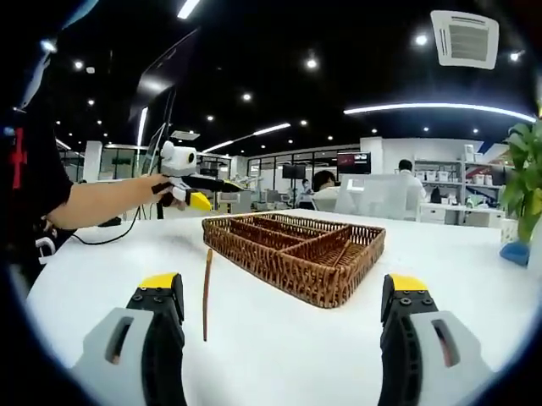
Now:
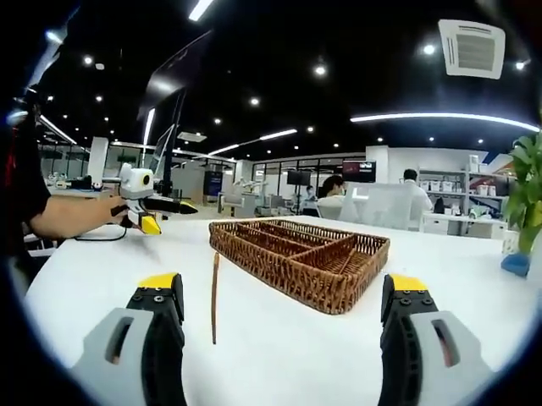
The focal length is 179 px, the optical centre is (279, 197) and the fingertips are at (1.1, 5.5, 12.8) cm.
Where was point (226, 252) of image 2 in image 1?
[219, 248]
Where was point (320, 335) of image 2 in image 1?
[313, 330]
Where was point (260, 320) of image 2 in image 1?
[252, 316]
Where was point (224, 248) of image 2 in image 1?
[217, 244]
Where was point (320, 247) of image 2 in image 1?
[313, 239]
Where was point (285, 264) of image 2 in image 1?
[276, 257]
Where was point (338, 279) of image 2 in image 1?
[330, 271]
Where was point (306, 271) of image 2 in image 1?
[298, 263]
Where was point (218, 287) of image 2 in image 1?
[210, 284]
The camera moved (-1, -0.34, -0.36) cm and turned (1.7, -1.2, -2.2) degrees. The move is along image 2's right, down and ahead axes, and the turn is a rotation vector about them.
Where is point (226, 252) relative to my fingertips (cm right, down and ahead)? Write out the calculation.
Match in image 1: (219, 248)
Lens distortion: small
With the camera's turn undone = (219, 248) rotated by (-1.7, 1.2, 2.2) degrees = (221, 251)
Parallax in x = 221 - 226 = -5 px, too small to triangulate
Depth ≈ 33.7 cm
Right of the camera ≈ -10.7 cm
Down from the camera ≈ 11.1 cm
From the fingertips = (right, down, depth) - fingertips = (-10.7, 11.1, 33.7) - (1.1, 5.5, 12.8) = (-11.8, 5.6, 20.9) cm
Between the fingers? no
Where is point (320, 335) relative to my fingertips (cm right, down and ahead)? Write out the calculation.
Match in image 1: (313, 330)
Lens distortion: too large to triangulate
Depth ≈ 14.0 cm
Right of the camera ≈ 4.2 cm
Down from the camera ≈ 14.2 cm
From the fingertips = (right, down, depth) - fingertips = (4.2, 14.2, 14.0) - (1.1, 5.5, 12.8) = (3.1, 8.7, 1.2) cm
Between the fingers? no
